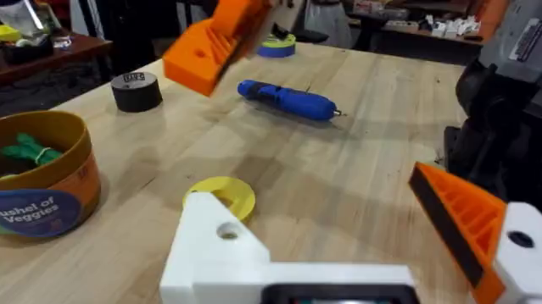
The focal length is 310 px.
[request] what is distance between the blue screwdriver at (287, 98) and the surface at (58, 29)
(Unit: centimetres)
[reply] The distance of the blue screwdriver at (287, 98) from the surface at (58, 29) is about 127.5 cm.
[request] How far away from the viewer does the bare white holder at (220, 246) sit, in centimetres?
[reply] The camera is separated from the bare white holder at (220, 246) by 12.0 cm.
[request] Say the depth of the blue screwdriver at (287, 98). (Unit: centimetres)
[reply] Seen from the camera, the blue screwdriver at (287, 98) lies at a depth of 57.2 cm.
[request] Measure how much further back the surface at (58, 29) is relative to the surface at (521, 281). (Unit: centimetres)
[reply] The camera's distance to the surface at (58, 29) is greater than its distance to the surface at (521, 281) by 120.6 cm.
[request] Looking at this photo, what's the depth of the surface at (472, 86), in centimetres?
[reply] The camera sees the surface at (472, 86) at a depth of 36.7 cm.
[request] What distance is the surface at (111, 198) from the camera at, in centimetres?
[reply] Along the camera's viewing axis, the surface at (111, 198) is 39.8 cm out.
